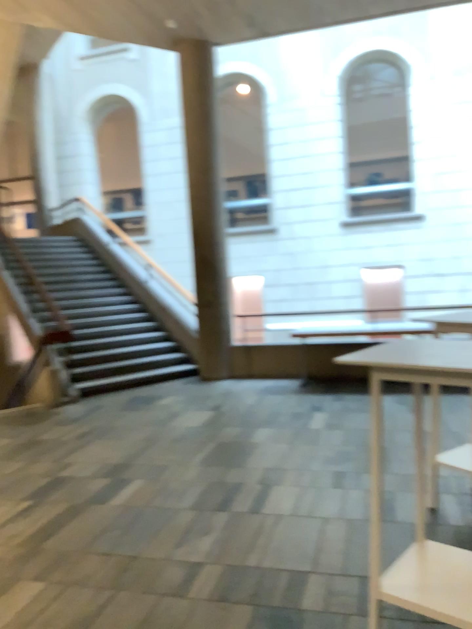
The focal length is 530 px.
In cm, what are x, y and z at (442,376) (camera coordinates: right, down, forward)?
(69, 21, 179)

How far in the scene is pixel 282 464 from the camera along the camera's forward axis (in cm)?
411

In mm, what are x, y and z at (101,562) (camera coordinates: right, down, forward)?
(-732, 1345, 2854)

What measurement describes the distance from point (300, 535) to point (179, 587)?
763 millimetres

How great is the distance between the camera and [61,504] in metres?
3.66

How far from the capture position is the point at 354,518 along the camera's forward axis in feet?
10.4

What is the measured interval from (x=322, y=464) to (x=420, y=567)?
1942 mm

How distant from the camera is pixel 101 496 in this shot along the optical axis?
3.73 metres

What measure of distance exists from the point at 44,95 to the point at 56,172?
0.58m

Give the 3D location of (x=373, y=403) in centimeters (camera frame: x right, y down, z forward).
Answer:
(51, 34, 198)

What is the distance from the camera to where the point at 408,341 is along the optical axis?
203 cm

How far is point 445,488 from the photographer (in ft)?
10.7

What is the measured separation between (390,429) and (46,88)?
3730 millimetres

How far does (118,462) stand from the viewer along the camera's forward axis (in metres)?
4.40

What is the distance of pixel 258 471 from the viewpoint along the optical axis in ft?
13.1

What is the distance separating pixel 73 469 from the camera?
431cm

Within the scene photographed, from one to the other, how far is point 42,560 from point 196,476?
131 cm
